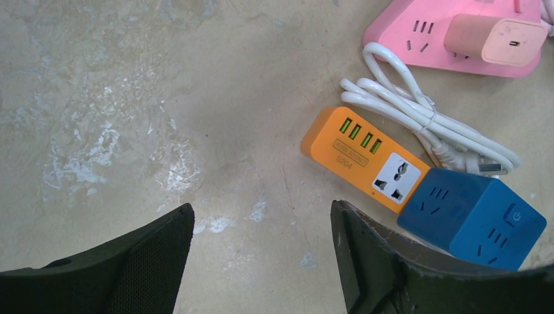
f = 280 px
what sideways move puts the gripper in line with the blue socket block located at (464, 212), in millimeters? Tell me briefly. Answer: 131 millimeters right, roughly.
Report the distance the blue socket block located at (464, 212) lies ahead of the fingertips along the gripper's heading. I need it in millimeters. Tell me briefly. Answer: The blue socket block located at (464, 212): 16 millimeters.
